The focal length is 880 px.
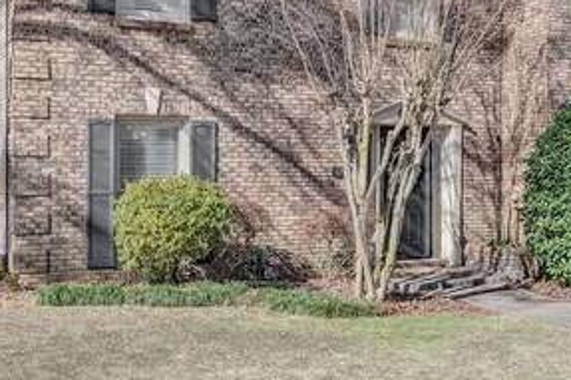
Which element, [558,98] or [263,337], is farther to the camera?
[558,98]

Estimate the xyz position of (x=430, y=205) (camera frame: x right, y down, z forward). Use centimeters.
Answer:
(226, 24, 1374)

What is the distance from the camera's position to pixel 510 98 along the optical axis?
1381cm

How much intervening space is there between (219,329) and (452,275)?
5.14 m

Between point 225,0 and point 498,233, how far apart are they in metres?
5.60

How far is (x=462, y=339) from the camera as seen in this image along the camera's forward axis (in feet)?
27.8

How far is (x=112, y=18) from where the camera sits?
11442 millimetres

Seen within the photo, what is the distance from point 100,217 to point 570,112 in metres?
6.79

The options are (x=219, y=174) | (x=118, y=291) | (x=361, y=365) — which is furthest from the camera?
(x=219, y=174)

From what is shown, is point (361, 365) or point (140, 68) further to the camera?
point (140, 68)

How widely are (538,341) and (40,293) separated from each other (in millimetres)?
5484

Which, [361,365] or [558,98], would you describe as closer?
[361,365]

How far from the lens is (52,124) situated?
11.2 m

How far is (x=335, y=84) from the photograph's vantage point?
12.0m

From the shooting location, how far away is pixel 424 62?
10283mm

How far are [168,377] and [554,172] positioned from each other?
7.81 metres

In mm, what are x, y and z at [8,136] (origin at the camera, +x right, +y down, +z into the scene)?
(-3493, -682, 11119)

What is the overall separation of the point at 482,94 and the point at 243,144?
13.5 feet

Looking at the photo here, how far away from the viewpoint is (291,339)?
821cm

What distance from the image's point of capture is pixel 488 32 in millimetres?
11618

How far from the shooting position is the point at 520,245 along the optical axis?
13.2 meters

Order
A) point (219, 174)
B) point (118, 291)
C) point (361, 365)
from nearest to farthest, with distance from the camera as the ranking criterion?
point (361, 365) → point (118, 291) → point (219, 174)

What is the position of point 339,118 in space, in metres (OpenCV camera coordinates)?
(0.66, -0.88, 10.81)
